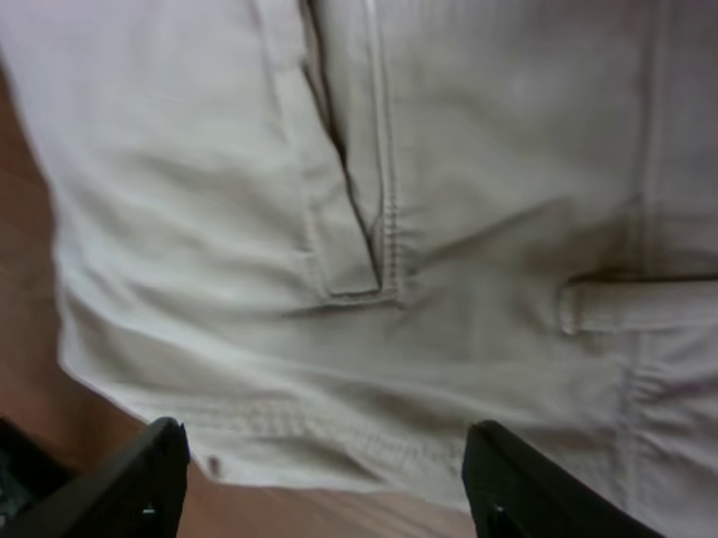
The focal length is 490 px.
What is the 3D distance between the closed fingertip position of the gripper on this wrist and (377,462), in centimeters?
13.4

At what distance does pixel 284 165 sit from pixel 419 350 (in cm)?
8.9

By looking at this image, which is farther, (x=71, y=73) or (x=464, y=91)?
(x=71, y=73)

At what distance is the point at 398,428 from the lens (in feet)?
0.678

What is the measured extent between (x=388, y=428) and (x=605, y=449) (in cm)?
8.1

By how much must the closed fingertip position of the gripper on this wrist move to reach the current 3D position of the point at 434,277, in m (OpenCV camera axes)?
(0.034, -0.032, 0.082)

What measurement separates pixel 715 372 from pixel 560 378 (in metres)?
0.041

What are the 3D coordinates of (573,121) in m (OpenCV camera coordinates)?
(0.059, -0.041, 0.138)

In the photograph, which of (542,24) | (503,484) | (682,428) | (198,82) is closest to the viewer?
(503,484)

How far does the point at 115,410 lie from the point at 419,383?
9.03 inches

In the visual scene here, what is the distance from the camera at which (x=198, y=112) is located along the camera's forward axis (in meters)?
0.194

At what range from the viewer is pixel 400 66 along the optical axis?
0.154m

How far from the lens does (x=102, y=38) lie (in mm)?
205

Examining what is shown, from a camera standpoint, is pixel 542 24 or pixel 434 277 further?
pixel 434 277

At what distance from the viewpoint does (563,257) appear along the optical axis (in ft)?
0.503

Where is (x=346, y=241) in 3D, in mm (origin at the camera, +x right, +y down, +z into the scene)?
(-5, -11, 186)

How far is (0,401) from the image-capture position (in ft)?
1.356

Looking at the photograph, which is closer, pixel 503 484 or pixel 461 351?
pixel 503 484

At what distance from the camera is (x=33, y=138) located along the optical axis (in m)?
0.247

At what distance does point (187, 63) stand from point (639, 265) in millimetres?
175

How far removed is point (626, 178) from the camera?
138 mm

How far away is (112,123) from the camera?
0.713 ft

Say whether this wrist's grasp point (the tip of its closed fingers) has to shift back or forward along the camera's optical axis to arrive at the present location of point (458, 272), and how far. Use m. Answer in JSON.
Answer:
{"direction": "forward", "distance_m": 0.077}

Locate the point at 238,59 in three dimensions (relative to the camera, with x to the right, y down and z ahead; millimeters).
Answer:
(-45, -78, 176)

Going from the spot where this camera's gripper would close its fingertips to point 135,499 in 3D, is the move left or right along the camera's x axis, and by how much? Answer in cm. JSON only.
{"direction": "left", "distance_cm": 2.6}

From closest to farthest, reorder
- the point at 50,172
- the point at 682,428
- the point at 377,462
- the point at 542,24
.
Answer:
1. the point at 542,24
2. the point at 682,428
3. the point at 377,462
4. the point at 50,172
